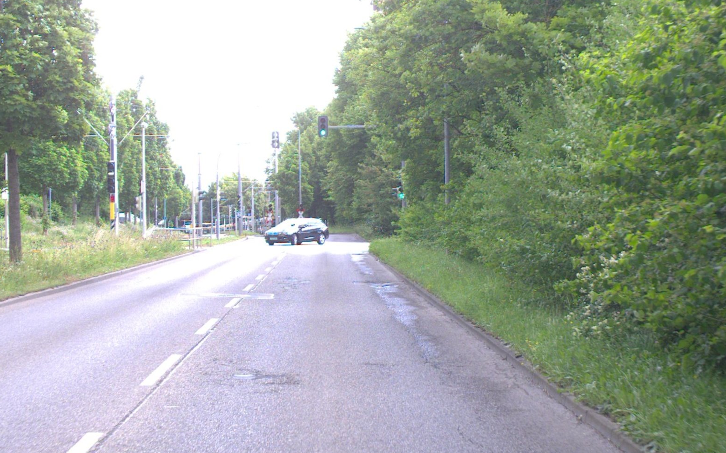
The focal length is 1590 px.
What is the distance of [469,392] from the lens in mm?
14065

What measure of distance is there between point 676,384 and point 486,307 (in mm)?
11368

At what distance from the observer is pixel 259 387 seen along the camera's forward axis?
14332 mm

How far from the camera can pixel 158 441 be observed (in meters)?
10.9

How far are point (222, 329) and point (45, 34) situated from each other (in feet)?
43.9

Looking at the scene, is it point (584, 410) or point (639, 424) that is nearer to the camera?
point (639, 424)

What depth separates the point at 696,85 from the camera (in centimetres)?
1001

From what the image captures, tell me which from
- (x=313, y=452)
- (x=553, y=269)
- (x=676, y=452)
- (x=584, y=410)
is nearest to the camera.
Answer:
(x=676, y=452)

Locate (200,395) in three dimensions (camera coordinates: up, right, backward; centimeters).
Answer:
(-145, -140, -1373)

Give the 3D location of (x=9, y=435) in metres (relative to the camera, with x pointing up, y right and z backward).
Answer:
(-1.44, -2.44, -10.99)

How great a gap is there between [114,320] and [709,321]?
13883 mm

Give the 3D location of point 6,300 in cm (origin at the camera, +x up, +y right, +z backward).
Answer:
(-118, -571, -2546)

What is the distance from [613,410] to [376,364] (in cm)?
521

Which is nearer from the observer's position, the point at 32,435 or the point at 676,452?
the point at 676,452

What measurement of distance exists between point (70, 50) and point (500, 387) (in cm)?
2044

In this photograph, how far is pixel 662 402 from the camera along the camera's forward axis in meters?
10.5

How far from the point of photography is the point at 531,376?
15.2m

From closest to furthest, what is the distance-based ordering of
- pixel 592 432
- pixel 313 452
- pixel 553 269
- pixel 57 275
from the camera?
pixel 313 452
pixel 592 432
pixel 553 269
pixel 57 275

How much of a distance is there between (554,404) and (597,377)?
2.58ft

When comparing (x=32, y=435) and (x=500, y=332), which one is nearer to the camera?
(x=32, y=435)

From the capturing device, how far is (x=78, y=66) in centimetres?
3259

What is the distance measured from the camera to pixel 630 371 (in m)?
12.0

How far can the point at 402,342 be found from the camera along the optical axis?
1974 cm
